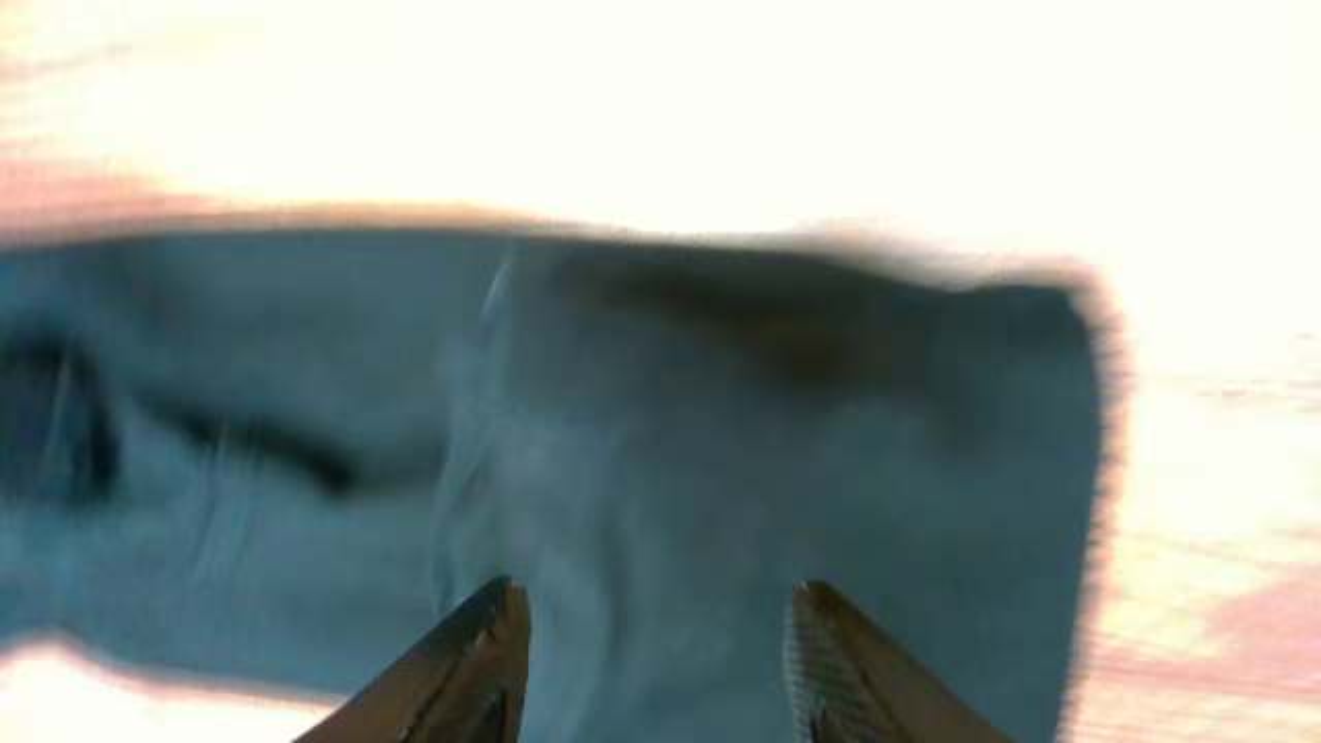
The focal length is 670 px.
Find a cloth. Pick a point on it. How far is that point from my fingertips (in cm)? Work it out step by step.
Where the fingertips would meet: at (653, 614), depth ≈ 9.5 cm
Cloth: at (663, 430), depth ≈ 19.2 cm
Forward = object depth - fingertip depth = 19.2 - 9.5 = 9.7 cm
Right of the fingertips ≈ 0.3 cm
Down from the fingertips ≈ -1.7 cm
Distance = sqrt(forward^2 + right^2 + down^2) = sqrt(9.7^2 + 0.3^2 + (-1.7)^2) = 9.9 cm
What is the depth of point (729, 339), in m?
0.181
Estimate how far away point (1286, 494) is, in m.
0.162
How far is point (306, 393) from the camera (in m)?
0.215
